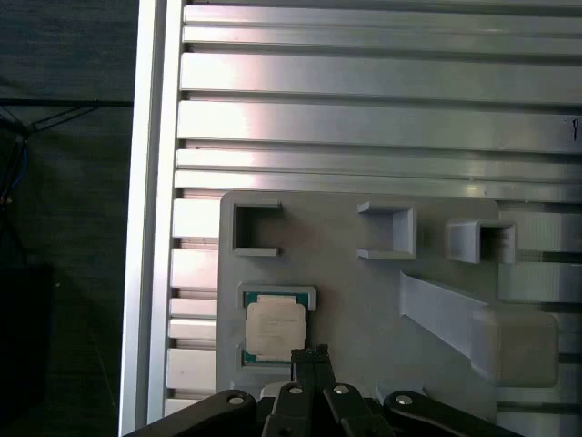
What's the camera depth reading for the surface at column 179, row 387 in cm? Answer: 28.6 centimetres
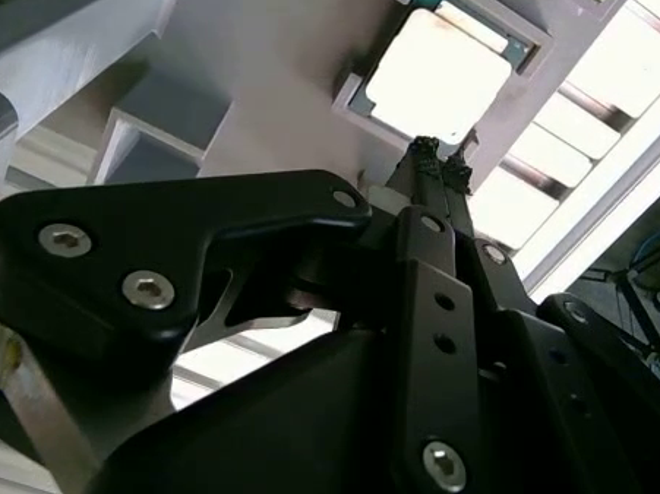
What's the camera depth reading for the surface at column 612, row 449 in cm? Answer: 7.5 centimetres
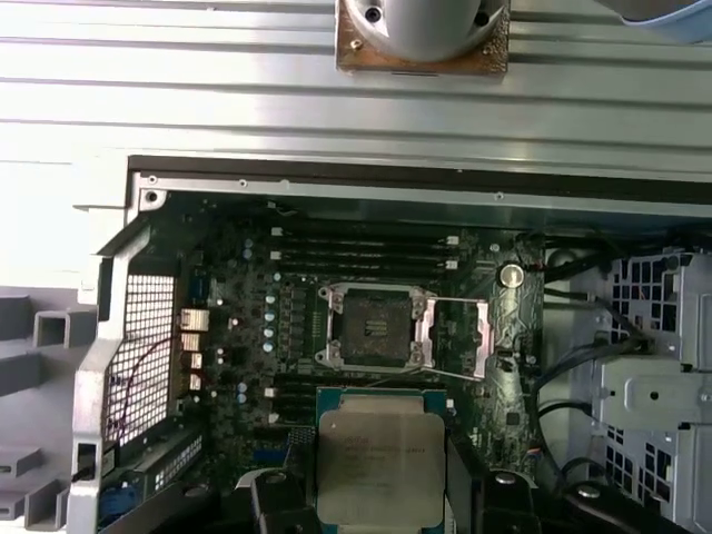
What's the camera depth reading for the surface at column 520, row 484 in cm? Answer: 10.9 centimetres
